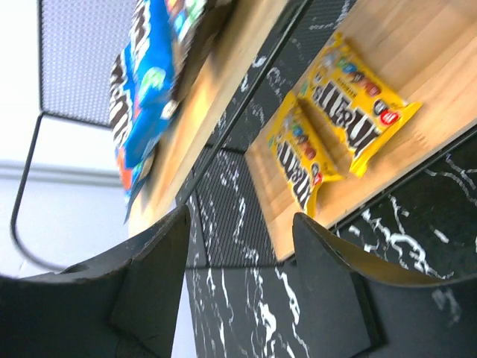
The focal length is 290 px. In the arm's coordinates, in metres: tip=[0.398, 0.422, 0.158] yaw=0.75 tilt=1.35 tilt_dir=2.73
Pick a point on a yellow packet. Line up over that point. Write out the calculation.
Yellow packet: at (365, 112)
Going straight down, the gripper lands at: (404, 228)
Gap right in the picture ≈ 0.010 m, after correcting for the viewing angle (in raw pixels, the point is left of the landing spot)
Gap up in the picture ≈ 0.080 m
Picture right, in the arm's axes = (cos(yaw), sin(yaw)) = (cos(0.75), sin(0.75)) = (0.732, 0.682)
Picture up, in the arm's axes = (-sin(yaw), cos(yaw)) = (-0.682, 0.732)
Move = gap right · picture right + gap up · picture up = 0.010 · (0.732, 0.682) + 0.080 · (-0.682, 0.732) = (-0.047, 0.065) m
Goal = tip + move = (0.398, 0.422) + (-0.047, 0.065) = (0.351, 0.487) m
Distance to move = √((-0.047)² + 0.065²) = 0.080 m
Lined up before moving (within 0.02 m)? 0.080 ≥ 0.02, so no
